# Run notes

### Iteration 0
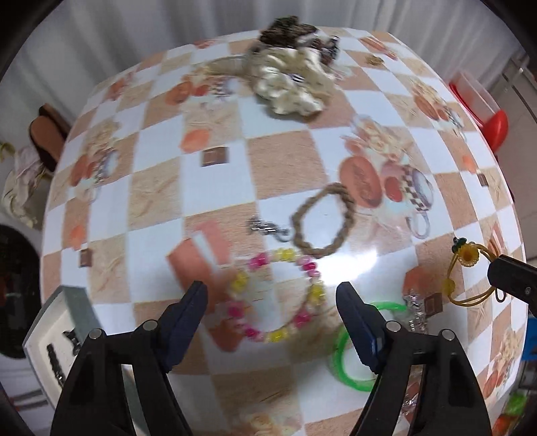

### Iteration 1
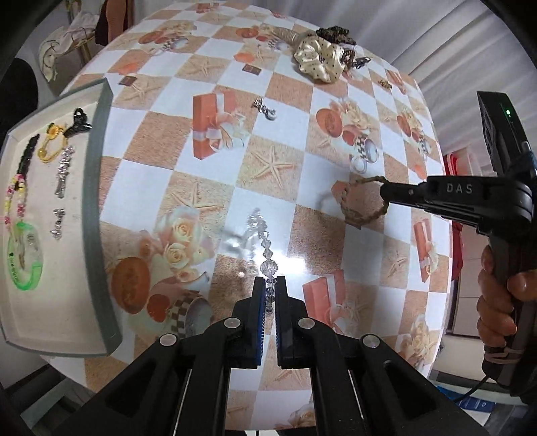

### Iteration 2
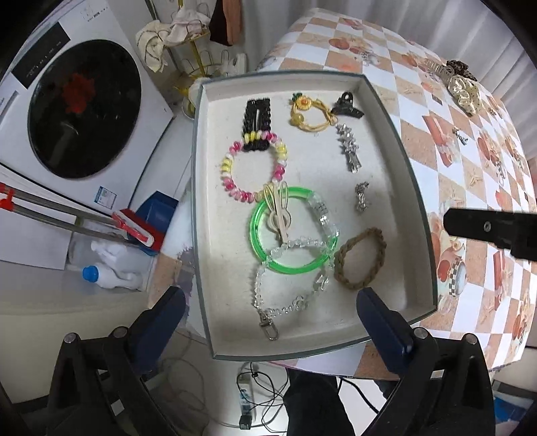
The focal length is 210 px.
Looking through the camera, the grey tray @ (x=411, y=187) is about 171 mm away.
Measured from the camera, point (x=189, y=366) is 671 mm away.
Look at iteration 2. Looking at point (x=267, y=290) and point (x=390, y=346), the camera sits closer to point (x=390, y=346).
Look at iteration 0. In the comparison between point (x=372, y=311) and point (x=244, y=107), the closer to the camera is point (x=372, y=311).
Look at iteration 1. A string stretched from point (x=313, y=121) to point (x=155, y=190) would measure 206 mm.
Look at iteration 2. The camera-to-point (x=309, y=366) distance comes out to 167 mm.
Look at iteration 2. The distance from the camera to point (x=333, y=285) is 180 mm.
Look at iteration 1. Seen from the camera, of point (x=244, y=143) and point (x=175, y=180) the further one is point (x=244, y=143).
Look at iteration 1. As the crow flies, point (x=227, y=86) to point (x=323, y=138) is 141 mm.
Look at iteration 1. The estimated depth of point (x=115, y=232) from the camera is 156 mm.
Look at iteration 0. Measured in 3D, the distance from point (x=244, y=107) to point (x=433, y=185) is 222 mm.
